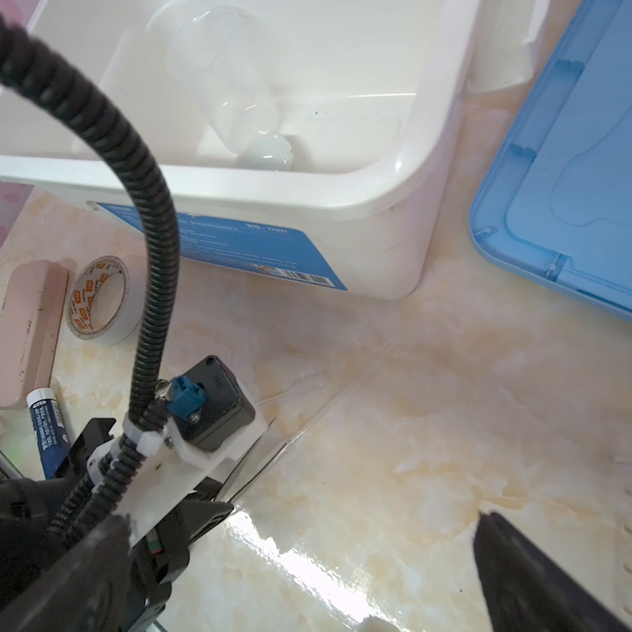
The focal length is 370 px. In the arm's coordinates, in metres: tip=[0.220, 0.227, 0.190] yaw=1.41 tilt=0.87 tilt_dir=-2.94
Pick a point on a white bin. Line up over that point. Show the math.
White bin: pixel (392, 248)
Going straight down, the gripper lands at: (399, 486)
Gap right in the image ≈ 0.022 m
Gap up in the image ≈ 0.119 m
Image right, in the arm's axes = (cos(yaw), sin(yaw)) = (cos(1.41), sin(1.41)) = (0.160, 0.987)
Image up, in the arm's axes = (-sin(yaw), cos(yaw)) = (-0.987, 0.160)
Move = gap right · image right + gap up · image up = 0.022 · (0.160, 0.987) + 0.119 · (-0.987, 0.160) = (-0.114, 0.041) m
Goal = tip + move = (0.220, 0.227) + (-0.114, 0.041) = (0.106, 0.268) m
Length of the move = √((-0.114)² + 0.041²) = 0.121 m
Lined up already (within 0.02 m)? 0.121 ≥ 0.02, so no
